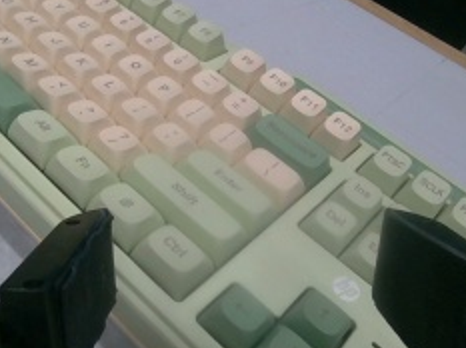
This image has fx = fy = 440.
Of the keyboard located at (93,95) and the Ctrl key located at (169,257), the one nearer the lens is the Ctrl key.
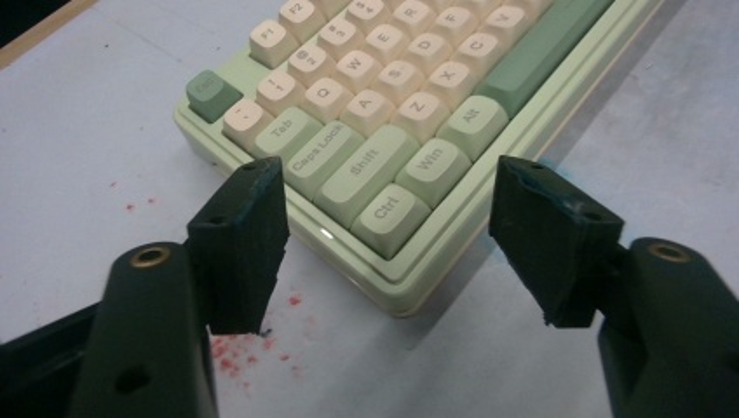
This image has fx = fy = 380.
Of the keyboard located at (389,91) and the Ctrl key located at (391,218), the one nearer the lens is the Ctrl key.
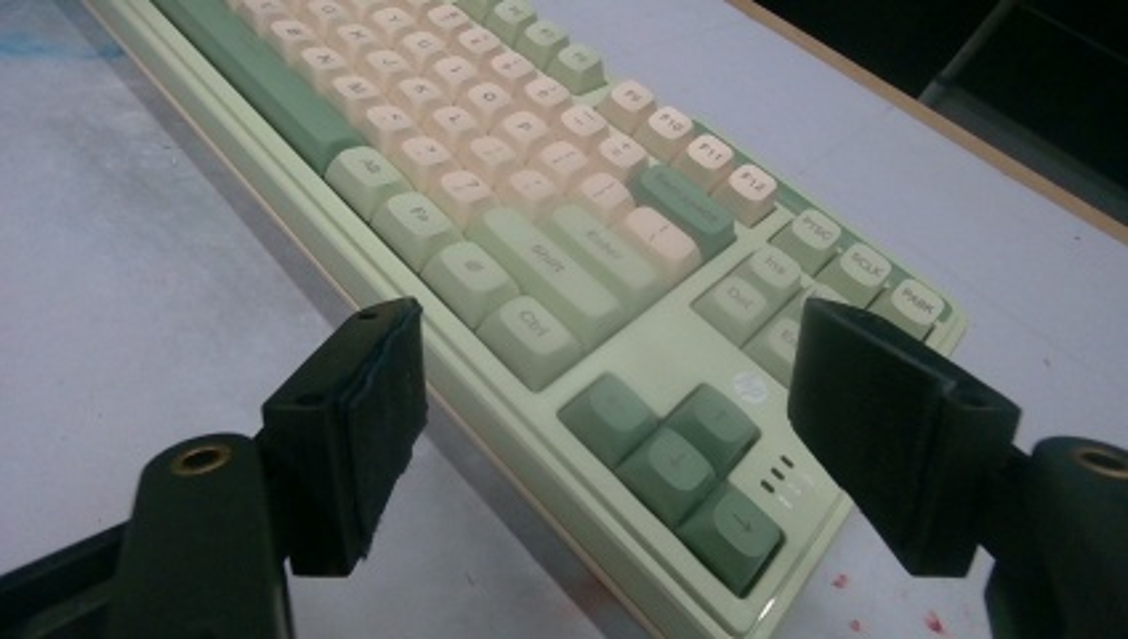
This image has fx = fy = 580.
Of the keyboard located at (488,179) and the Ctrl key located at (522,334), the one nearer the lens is the Ctrl key.
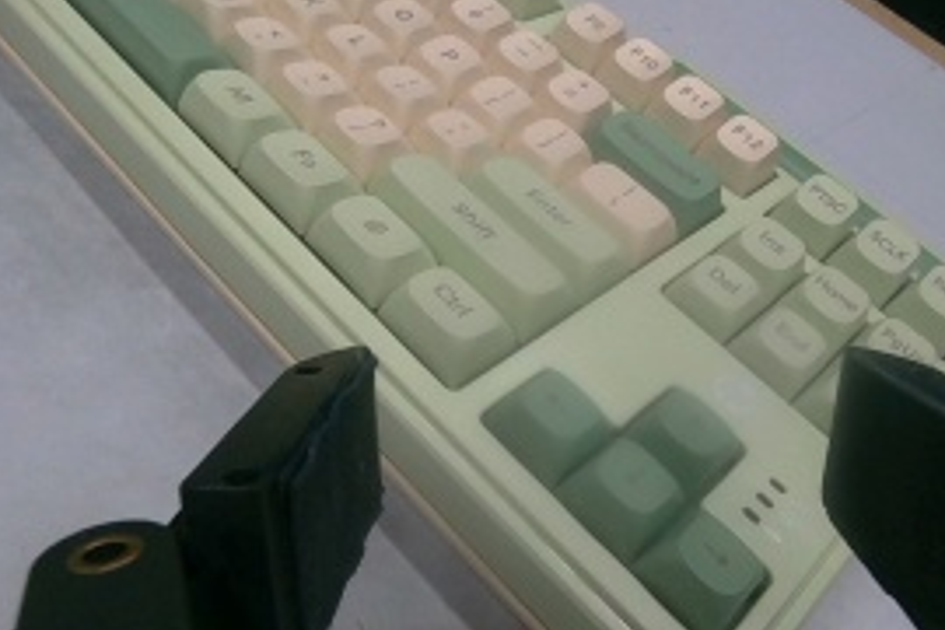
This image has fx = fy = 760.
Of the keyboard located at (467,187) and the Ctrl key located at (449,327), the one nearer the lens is the Ctrl key.
